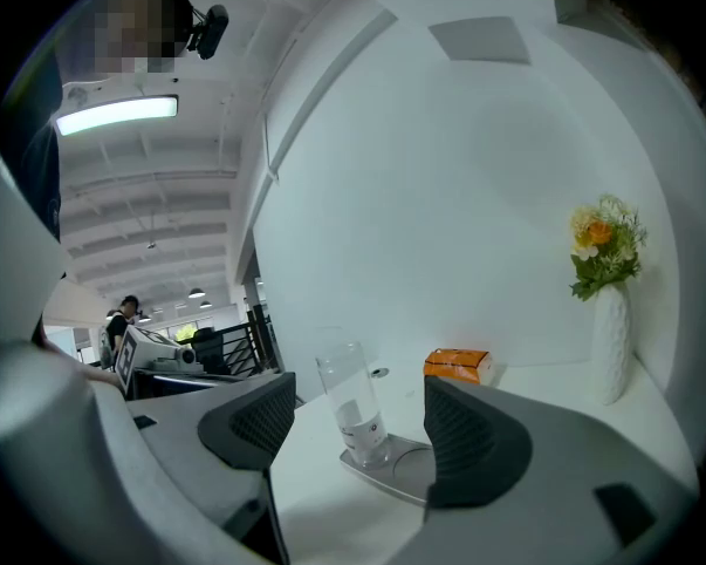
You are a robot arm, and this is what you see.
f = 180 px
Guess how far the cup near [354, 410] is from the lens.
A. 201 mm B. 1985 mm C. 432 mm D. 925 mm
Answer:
A
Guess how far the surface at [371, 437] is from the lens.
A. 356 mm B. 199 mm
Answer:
B
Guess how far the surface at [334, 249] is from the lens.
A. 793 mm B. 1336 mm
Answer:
A
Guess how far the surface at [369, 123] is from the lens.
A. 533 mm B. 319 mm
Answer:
A
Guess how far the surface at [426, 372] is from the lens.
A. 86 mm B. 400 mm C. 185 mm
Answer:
B
